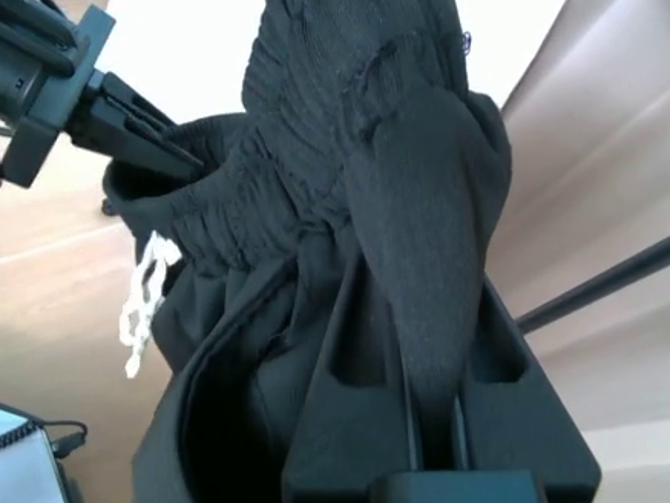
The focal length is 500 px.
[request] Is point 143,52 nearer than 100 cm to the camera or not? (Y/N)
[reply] Y
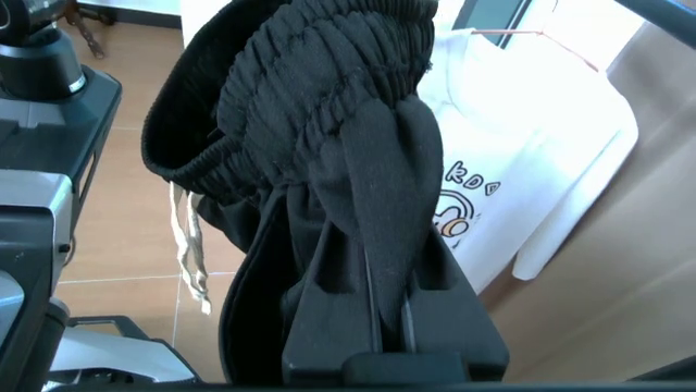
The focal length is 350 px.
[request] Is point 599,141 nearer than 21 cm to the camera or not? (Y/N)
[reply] N
